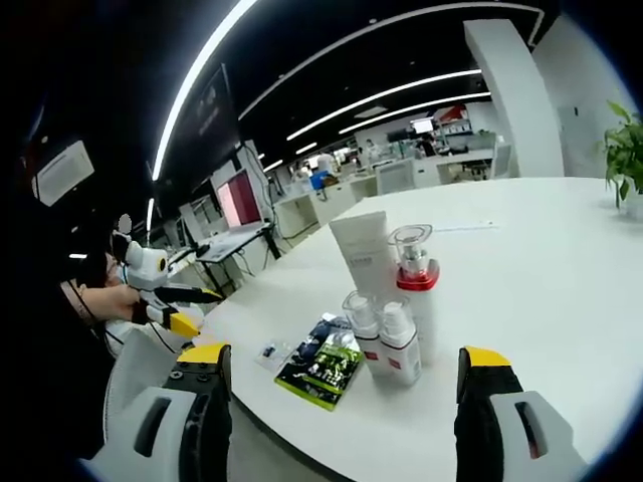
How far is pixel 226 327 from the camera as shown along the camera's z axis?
0.454 meters

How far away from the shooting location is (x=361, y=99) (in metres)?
4.025

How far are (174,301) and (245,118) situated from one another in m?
4.756

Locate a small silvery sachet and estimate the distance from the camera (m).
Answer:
(268, 352), 0.331 m

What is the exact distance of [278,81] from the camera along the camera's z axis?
2.667 m

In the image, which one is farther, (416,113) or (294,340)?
(416,113)

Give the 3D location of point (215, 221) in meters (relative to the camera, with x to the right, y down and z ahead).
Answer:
(-2.645, -0.644, 4.136)

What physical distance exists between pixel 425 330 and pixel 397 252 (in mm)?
87

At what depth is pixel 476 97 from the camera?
341.4 cm

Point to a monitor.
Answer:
[237,200]

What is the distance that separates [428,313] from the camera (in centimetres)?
18.0

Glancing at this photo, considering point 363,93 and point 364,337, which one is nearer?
point 364,337

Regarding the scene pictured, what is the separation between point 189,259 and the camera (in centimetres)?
161.0

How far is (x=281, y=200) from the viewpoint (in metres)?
3.894

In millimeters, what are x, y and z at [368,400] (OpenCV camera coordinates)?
(39, 175, 200)

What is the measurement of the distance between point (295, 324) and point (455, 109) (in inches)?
240.44

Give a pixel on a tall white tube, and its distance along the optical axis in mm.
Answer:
(365, 259), 210 mm

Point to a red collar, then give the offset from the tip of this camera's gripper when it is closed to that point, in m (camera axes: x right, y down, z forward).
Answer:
(416, 280), offset (0.061, -0.028, 0.050)

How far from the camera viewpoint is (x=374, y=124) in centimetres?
495.1

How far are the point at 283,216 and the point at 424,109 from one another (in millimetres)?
4559

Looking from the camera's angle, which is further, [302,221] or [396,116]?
[396,116]
